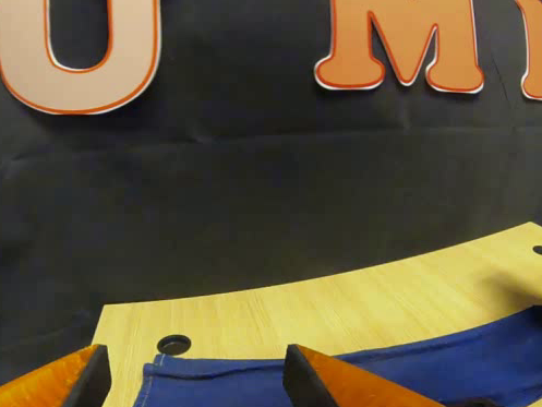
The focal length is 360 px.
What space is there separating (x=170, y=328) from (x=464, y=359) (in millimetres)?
492

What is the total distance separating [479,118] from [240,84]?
0.481 metres

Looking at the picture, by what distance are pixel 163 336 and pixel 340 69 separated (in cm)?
57.7

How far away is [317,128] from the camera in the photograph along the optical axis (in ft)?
1.776

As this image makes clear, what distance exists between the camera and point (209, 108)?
492mm

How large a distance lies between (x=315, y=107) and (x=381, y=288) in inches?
15.64

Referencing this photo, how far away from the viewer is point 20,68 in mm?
377

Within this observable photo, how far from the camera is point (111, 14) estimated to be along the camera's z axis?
1.246 ft

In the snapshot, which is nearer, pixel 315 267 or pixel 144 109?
pixel 144 109

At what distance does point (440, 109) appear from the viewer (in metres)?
0.569

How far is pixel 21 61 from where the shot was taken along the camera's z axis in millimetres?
373

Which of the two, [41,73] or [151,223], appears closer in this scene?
[41,73]

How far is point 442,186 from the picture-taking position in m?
0.643

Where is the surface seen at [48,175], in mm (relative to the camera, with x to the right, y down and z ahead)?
(-349, -52, 469)

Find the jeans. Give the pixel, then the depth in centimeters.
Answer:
[249, 404], 38.4 centimeters

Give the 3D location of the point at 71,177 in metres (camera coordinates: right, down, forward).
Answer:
(-0.312, -0.048, 0.483)

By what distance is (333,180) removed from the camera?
1.932 feet
